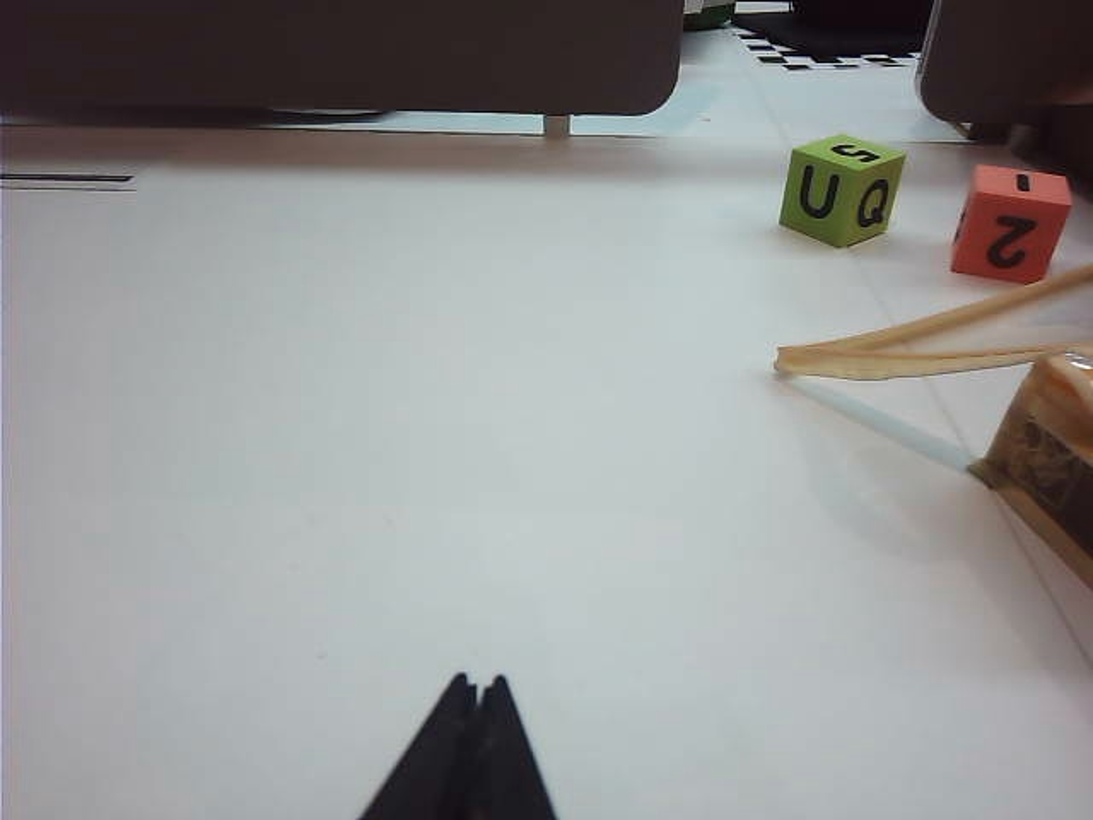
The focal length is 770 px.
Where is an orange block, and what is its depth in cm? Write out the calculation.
Pixel: (1015, 209)
Edge pixels: (1002, 279), (1021, 169)
Size in pixels = √((1021 - 1002)² + (279 - 169)²) = 112 px
Real size ≈ 6.9 cm
Depth = focal length · real size / size in pixels = 770 · 6.9 / 112 = 47.4 cm
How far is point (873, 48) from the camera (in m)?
0.964
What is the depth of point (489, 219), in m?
0.539
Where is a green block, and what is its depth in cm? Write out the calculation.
Pixel: (844, 178)
Edge pixels: (826, 243), (853, 137)
Size in pixels = √((853 - 826)² + (243 - 137)²) = 109 px
Real size ≈ 7.3 cm
Depth = focal length · real size / size in pixels = 770 · 7.3 / 109 = 51.6 cm
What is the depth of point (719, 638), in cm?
25.6
